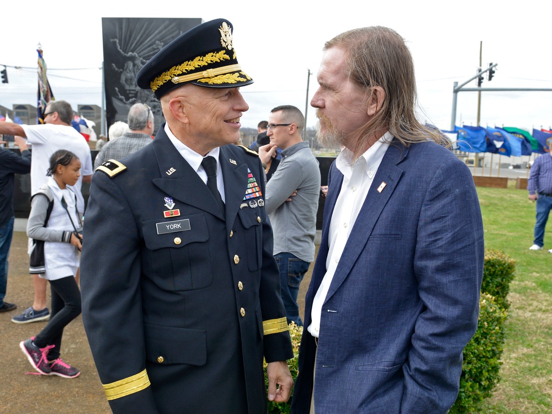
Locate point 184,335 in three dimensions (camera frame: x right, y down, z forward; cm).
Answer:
(-35, 49, 180)

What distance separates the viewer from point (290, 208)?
418 cm

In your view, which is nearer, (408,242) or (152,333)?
(408,242)

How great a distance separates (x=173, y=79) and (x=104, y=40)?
8007 mm

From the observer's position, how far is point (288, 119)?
169 inches

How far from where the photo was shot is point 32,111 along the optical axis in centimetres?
4972

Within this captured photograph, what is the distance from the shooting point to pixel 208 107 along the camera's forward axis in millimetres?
1893

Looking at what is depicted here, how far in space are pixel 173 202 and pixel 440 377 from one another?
1.12m

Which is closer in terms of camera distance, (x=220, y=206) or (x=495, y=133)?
(x=220, y=206)

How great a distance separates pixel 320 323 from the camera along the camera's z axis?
1673 millimetres

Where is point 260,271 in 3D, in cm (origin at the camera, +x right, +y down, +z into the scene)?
(-7, 29, 210)

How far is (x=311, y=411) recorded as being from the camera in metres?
2.03

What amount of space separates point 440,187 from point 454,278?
0.28 meters

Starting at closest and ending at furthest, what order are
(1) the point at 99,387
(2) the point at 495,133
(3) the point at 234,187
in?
(3) the point at 234,187
(1) the point at 99,387
(2) the point at 495,133

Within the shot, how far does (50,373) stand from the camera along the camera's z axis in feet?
13.1

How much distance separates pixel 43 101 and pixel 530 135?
24.4m

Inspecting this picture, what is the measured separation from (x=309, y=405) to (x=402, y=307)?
0.75 m

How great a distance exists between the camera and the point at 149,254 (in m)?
1.77

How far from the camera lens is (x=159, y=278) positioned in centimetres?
179

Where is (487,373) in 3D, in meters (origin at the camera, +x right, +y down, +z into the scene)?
(1.44, 1.14, 3.23)

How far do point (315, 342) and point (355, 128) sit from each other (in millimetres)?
888

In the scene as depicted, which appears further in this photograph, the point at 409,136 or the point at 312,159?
the point at 312,159

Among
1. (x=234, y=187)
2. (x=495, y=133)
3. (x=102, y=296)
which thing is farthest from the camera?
(x=495, y=133)
